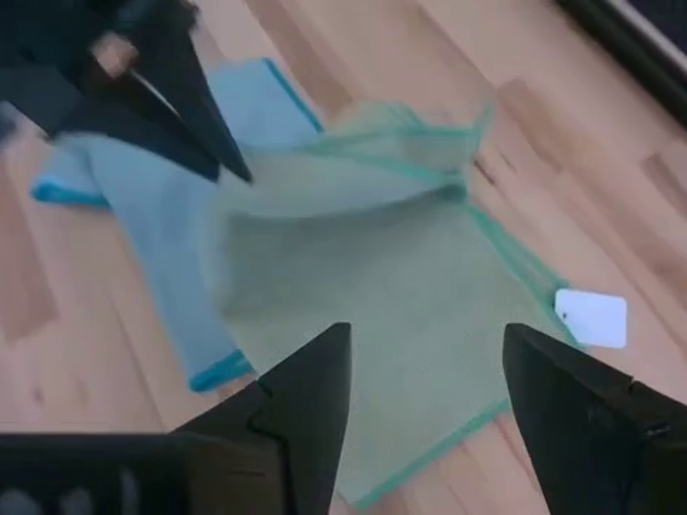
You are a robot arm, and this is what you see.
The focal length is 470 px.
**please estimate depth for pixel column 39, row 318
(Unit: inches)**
Roughly 15.2 in

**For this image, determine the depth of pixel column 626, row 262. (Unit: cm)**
Roughly 31.1 cm

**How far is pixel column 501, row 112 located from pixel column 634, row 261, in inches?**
Roughly 6.1 in

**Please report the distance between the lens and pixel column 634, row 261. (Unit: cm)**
Roughly 31.0 cm

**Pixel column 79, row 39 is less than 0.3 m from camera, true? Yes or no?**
Yes

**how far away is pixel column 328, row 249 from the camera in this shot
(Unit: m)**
Roughly 0.358 m

